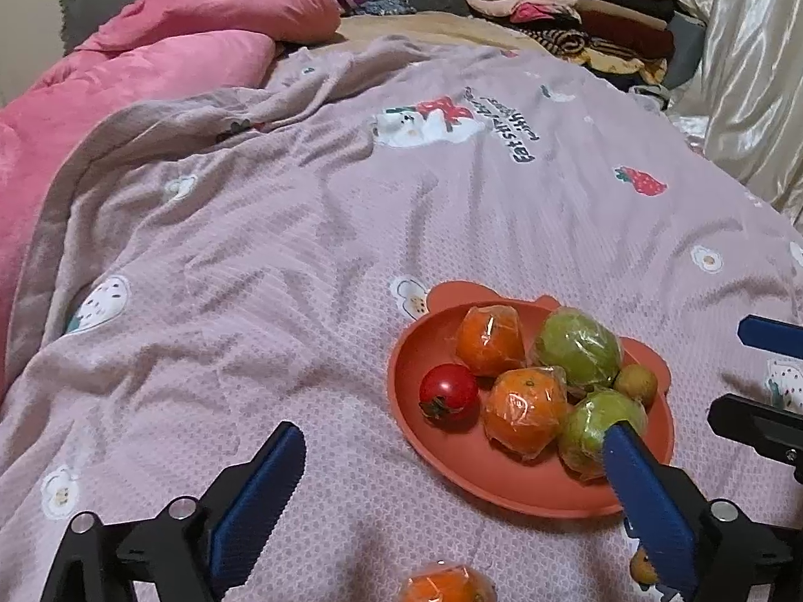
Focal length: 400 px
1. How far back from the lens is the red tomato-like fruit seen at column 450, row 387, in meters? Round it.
It's 0.19 meters away.
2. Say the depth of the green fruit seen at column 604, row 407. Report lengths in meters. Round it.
0.18 meters, roughly.
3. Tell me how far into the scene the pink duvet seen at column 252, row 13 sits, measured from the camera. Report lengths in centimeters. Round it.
The camera is 54 centimeters from the pink duvet seen at column 252, row 13.
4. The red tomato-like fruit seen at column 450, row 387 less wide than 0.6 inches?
no
